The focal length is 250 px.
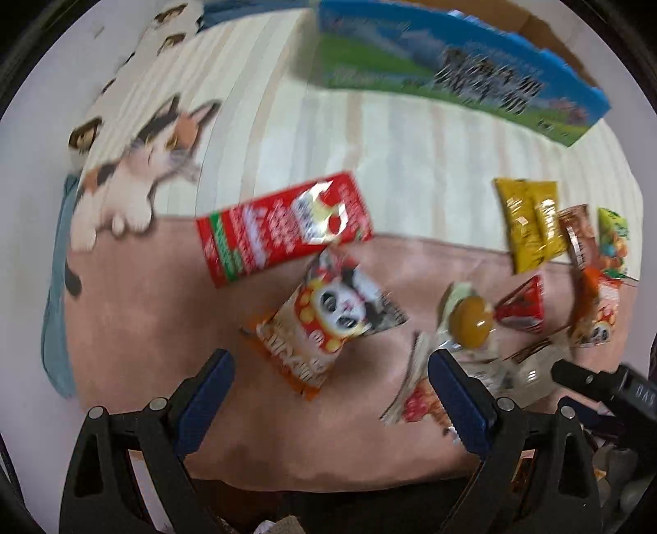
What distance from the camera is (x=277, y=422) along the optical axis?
0.623 feet

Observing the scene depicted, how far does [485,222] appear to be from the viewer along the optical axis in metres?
0.184

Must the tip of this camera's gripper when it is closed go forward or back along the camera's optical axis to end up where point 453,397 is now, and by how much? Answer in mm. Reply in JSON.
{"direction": "back", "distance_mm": 54}

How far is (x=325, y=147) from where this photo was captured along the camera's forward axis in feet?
0.619

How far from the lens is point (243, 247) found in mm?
190

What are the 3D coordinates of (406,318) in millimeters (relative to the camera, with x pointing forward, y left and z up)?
(186, -59, -32)

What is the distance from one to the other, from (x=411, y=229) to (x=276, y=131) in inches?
5.54

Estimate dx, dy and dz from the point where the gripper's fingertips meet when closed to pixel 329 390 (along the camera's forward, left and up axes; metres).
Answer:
(0.060, 0.001, -0.057)

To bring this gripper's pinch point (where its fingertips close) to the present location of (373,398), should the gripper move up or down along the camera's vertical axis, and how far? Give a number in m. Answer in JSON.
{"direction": "down", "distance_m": 0.065}

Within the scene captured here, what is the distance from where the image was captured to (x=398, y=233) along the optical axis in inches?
7.37

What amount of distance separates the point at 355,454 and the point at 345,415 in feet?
0.156

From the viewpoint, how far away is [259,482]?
191 millimetres

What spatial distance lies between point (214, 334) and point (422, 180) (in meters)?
0.213

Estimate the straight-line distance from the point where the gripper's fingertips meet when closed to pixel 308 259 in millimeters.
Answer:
82

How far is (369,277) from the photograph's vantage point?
0.189 meters

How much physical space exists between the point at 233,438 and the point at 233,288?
14.4cm

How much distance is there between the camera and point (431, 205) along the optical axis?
0.184 metres

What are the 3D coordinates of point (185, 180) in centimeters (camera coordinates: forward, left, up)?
(18.8, 13.0, 8.7)

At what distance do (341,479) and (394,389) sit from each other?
0.383 ft

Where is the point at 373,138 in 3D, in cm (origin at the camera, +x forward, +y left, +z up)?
(18.7, -3.6, 11.7)

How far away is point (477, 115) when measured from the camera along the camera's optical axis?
0.181 meters

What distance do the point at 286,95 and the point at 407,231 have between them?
167 mm
